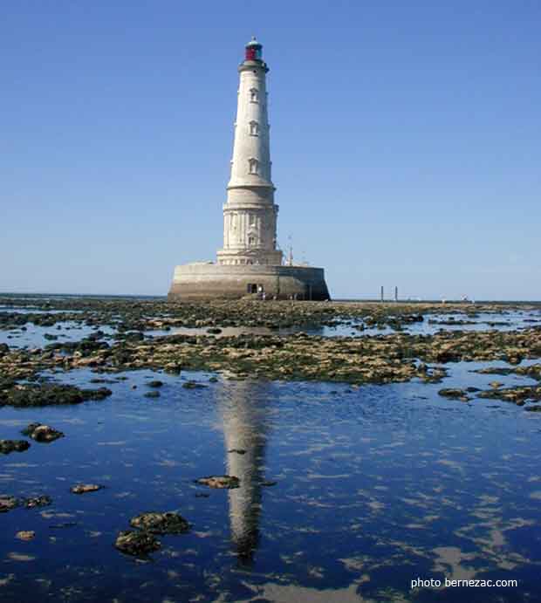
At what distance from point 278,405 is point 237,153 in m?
56.8

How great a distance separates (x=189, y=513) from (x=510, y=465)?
5082 mm

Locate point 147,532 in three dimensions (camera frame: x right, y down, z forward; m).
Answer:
(-1.33, 2.49, 8.30)

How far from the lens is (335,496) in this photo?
9.91 meters

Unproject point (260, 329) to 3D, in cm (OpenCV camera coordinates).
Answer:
(-49, 136, 3750)

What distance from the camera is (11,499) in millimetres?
9336

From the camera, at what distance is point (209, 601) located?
686cm

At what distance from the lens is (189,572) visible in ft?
24.3

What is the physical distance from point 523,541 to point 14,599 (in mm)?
5234

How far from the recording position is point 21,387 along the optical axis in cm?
1744

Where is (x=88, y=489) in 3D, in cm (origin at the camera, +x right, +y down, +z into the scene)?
(-232, 240, 984)

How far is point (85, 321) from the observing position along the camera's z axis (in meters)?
45.5

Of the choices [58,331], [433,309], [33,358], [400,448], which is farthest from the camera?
[433,309]

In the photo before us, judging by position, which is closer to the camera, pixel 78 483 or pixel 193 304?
pixel 78 483

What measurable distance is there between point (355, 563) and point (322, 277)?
6681 cm

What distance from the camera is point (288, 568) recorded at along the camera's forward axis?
24.9 ft

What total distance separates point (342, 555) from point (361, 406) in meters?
8.29

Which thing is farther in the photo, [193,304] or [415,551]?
[193,304]

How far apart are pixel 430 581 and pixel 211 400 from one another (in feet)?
31.9

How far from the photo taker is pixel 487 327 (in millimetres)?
42062

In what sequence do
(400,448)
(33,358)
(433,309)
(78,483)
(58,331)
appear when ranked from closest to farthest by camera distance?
(78,483) < (400,448) < (33,358) < (58,331) < (433,309)

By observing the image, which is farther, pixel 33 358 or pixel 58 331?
pixel 58 331

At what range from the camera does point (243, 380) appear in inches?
775
